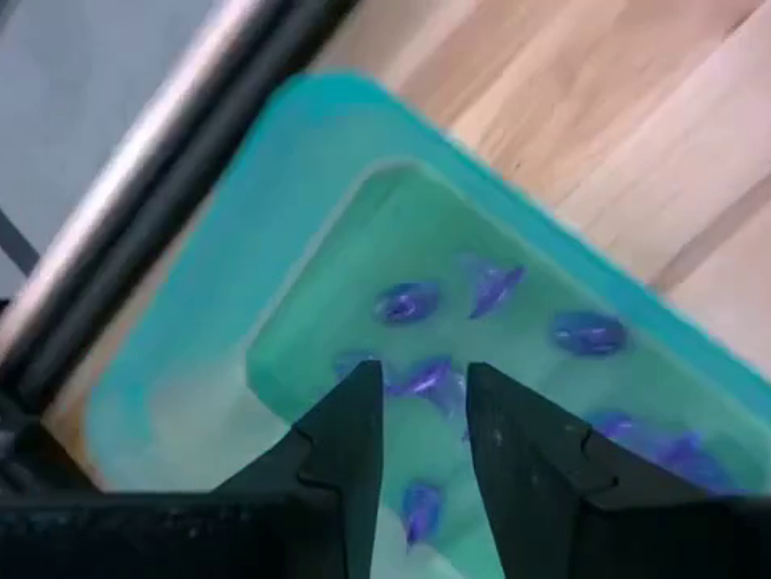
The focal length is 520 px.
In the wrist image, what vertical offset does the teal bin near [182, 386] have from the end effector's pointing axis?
down by 0.052 meters
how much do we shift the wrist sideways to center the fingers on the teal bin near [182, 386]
left by 0.091 meters
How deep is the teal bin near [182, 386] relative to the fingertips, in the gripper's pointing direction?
0.089 meters
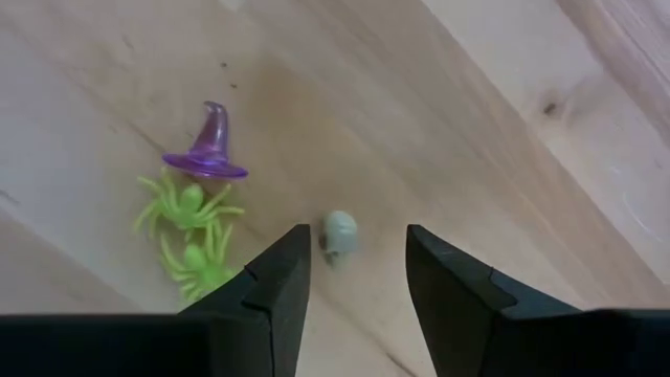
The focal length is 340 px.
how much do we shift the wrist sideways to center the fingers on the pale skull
left by 0.009 meters
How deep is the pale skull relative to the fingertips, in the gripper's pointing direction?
0.008 meters
